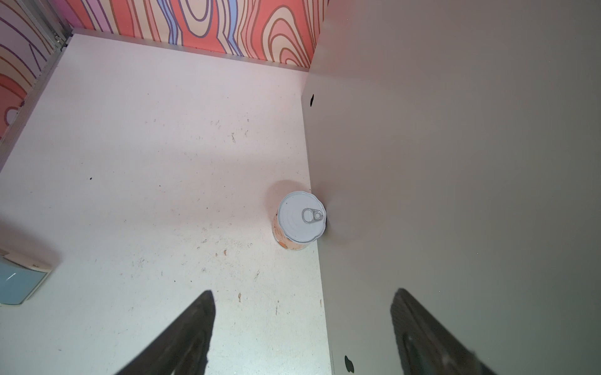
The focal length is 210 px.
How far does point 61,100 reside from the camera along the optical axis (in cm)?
35.5

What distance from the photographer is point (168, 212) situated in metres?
0.325

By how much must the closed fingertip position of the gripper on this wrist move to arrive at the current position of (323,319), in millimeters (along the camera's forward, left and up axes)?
(221, -32, -140)

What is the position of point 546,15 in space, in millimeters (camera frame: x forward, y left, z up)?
(96, -112, 73)

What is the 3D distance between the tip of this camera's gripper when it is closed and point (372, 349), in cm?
17.2

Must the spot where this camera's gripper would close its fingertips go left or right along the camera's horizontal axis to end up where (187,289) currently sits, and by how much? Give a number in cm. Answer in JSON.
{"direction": "left", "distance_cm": 15.9}

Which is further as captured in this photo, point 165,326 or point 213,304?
point 165,326

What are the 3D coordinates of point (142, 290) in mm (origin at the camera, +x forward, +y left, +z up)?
(279, 213, -132)

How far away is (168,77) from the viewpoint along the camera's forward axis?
0.426 m

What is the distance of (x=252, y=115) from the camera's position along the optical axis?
438 mm

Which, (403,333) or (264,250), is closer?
(403,333)

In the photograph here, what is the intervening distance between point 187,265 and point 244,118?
0.272 m

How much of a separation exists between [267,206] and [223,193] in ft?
0.254

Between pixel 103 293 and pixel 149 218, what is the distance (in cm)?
9.9

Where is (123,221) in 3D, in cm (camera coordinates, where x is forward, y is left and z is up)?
(30.5, 26.1, -5.1)

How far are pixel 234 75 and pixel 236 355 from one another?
484 mm

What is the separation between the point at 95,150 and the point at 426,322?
0.467m

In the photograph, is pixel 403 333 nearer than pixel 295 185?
Yes

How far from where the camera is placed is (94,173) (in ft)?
1.057

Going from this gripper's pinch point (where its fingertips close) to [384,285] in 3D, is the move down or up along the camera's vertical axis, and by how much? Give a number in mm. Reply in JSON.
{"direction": "down", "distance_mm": 39}

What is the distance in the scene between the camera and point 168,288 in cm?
28.6

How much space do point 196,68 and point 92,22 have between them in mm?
226

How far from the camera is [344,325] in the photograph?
265 millimetres

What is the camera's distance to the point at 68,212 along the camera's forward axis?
29.4 cm

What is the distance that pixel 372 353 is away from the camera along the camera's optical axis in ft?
0.695

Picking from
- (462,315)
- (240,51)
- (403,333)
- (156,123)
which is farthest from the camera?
(240,51)

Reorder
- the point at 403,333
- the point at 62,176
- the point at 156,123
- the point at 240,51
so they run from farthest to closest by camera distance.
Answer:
1. the point at 240,51
2. the point at 156,123
3. the point at 62,176
4. the point at 403,333
